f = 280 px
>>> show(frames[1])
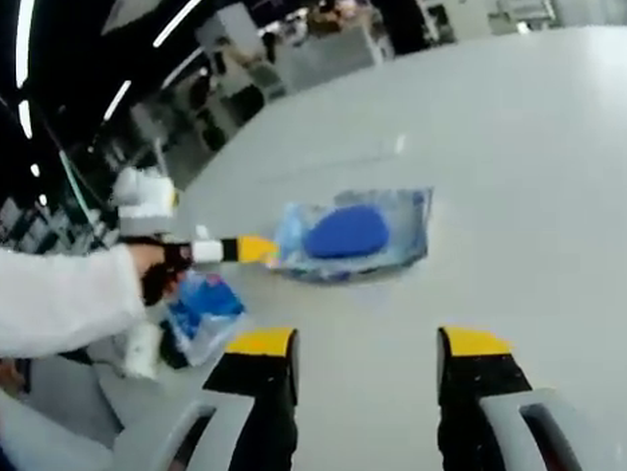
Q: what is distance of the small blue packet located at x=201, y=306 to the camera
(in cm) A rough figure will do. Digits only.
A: 37
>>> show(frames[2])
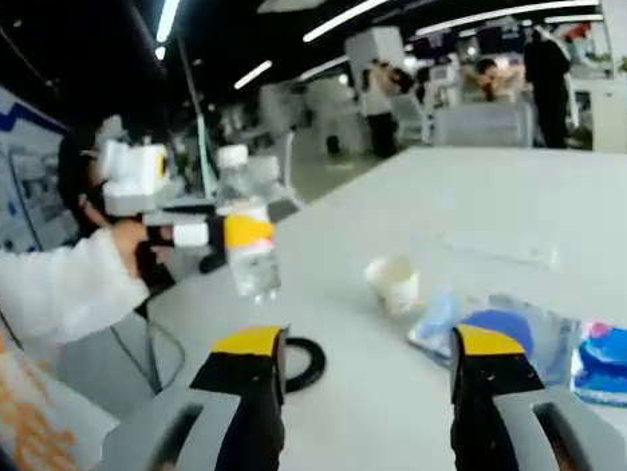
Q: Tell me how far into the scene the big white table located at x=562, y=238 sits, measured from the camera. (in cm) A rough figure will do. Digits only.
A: 36
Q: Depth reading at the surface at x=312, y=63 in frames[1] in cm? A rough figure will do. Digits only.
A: 102
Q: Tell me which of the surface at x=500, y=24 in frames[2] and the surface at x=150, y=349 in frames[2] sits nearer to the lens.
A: surface at x=150, y=349 in frames[2]
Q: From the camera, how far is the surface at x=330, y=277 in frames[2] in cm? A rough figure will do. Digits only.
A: 55
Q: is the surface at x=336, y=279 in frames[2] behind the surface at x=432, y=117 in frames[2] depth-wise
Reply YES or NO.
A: NO
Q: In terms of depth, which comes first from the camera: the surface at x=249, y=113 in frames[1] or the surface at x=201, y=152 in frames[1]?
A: surface at x=249, y=113 in frames[1]
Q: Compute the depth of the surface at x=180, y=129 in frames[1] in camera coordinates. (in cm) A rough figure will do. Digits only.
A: 453
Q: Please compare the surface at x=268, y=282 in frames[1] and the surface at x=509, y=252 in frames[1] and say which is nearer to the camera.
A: surface at x=509, y=252 in frames[1]
